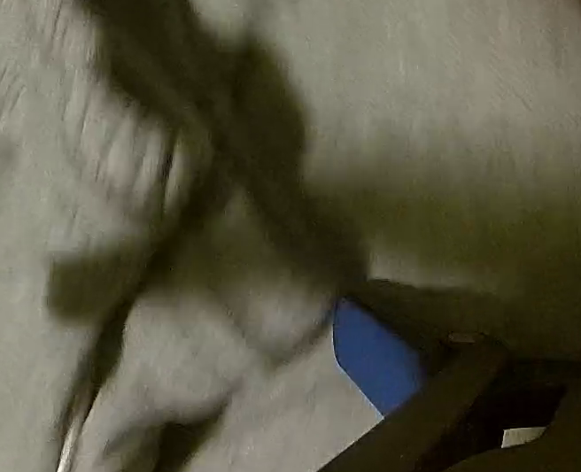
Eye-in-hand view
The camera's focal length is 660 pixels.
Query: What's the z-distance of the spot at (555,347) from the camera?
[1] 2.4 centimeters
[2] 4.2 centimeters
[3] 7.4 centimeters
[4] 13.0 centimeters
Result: [4]
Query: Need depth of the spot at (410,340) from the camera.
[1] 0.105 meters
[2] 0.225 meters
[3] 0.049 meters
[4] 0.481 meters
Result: [1]
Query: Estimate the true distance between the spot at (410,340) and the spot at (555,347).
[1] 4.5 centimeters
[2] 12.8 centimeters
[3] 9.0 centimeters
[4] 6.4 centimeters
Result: [1]
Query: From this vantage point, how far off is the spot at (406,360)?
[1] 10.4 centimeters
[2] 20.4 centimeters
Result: [1]
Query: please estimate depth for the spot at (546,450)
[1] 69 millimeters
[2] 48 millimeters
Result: [1]
